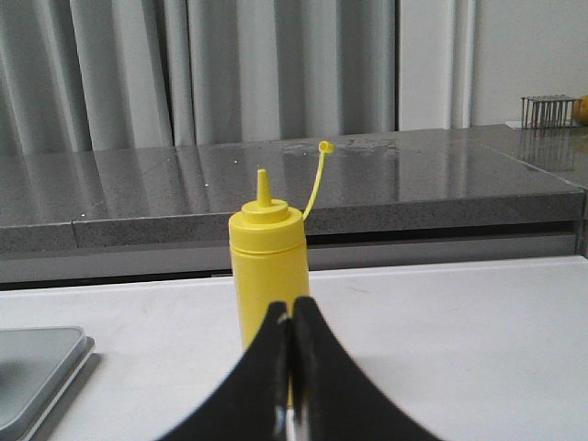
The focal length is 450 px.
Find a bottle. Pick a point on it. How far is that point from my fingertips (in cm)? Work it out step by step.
Where the fingertips would meet: at (302, 334), depth ≈ 11.7 cm
Bottle: at (266, 231), depth ≈ 35.1 cm
Forward = object depth - fingertip depth = 35.1 - 11.7 = 23.4 cm
Right of the fingertips ≈ -2.2 cm
Down from the fingertips ≈ -1.5 cm
Distance = √(forward² + right² + down²) = √(23.4² + (-2.2)² + (-1.5)²) = 23.6 cm
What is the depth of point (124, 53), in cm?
115.5
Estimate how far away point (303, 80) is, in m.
1.227
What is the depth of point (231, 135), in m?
1.265
